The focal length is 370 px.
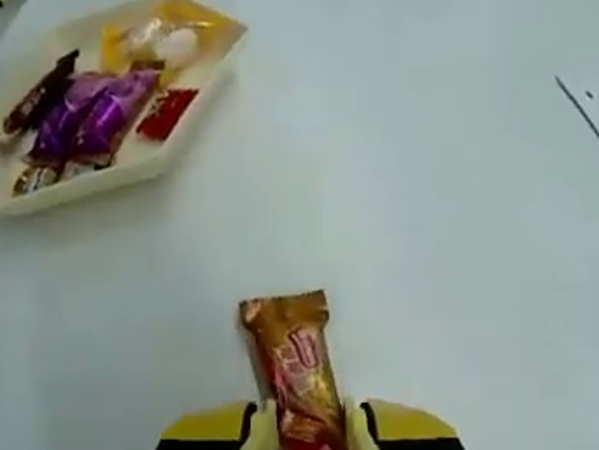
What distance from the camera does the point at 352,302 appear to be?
166 millimetres

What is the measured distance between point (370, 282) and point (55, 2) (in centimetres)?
53.3

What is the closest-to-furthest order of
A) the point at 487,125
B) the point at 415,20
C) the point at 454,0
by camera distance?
the point at 487,125 → the point at 415,20 → the point at 454,0

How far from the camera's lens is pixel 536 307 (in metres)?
0.161

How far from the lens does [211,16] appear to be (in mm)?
232

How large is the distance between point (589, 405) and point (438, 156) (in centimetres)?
16.9

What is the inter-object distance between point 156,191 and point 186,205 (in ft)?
0.071

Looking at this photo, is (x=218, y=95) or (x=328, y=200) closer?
(x=328, y=200)

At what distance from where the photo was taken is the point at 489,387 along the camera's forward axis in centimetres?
14.3

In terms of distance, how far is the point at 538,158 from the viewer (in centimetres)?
21.0

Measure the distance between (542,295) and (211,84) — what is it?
0.711 feet

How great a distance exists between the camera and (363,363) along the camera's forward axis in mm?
152

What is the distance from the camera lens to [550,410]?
0.135 metres

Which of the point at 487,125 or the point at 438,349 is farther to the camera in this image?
the point at 487,125

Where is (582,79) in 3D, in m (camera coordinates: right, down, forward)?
(0.272, -0.146, 0.262)

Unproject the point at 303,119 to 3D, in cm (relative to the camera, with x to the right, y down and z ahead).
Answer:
(0.2, -6.4, 22.0)

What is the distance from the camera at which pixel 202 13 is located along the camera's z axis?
23.6 cm

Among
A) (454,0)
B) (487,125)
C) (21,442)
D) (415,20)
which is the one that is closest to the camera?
(21,442)

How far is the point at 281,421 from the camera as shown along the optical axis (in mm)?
128

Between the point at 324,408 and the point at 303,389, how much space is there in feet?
0.037

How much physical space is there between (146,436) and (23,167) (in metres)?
0.193

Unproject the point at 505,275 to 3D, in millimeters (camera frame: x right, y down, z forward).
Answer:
(107, 25, 170)

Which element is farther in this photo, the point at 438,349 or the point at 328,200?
the point at 328,200
